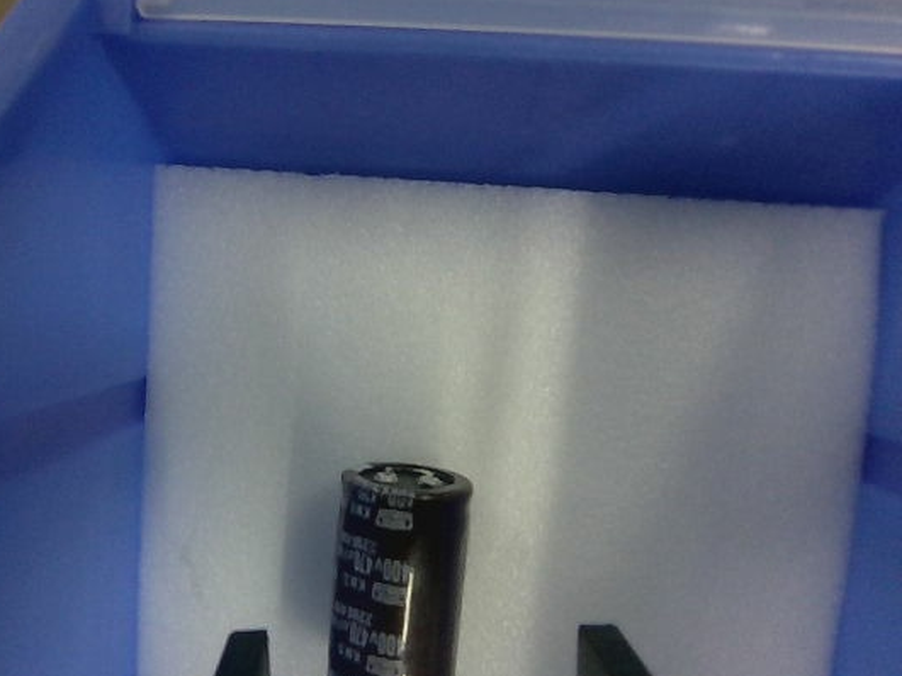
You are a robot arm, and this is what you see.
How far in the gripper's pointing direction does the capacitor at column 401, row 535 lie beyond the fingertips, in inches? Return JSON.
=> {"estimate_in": 0.8}
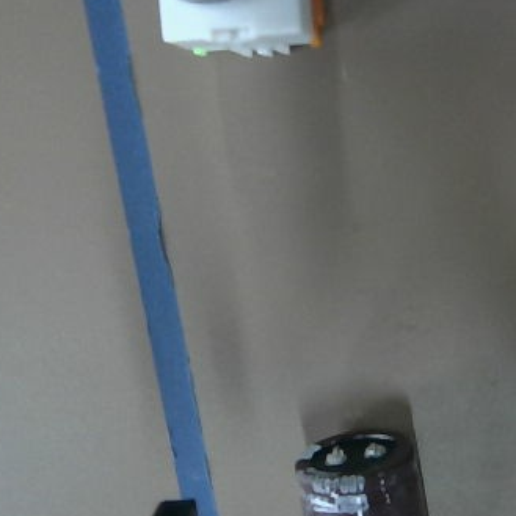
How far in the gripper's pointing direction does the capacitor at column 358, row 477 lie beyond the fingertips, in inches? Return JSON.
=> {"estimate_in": 0.3}
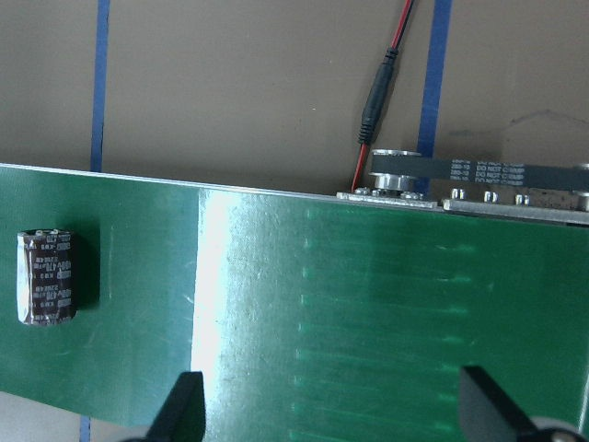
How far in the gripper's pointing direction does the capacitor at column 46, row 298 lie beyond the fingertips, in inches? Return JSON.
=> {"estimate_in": 3.4}
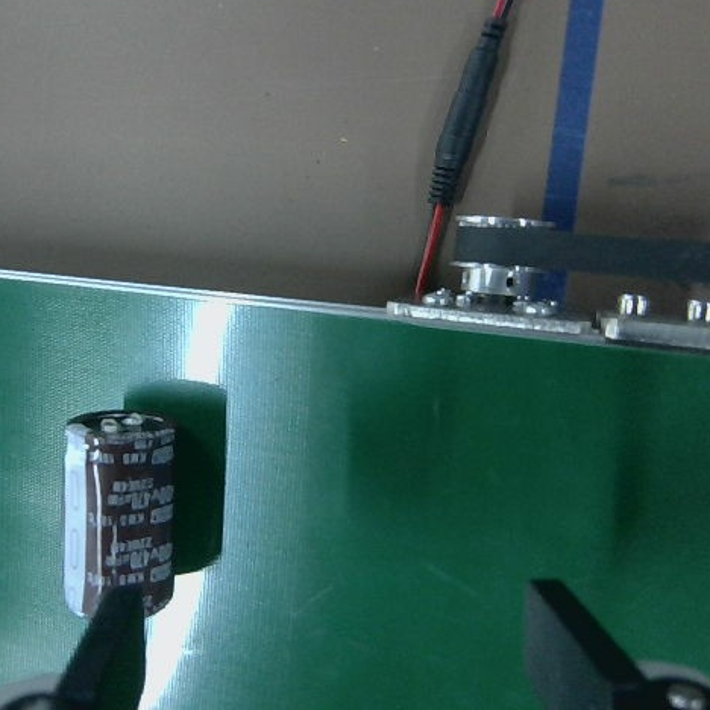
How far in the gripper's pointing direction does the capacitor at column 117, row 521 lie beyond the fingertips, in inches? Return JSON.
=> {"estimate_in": 1.2}
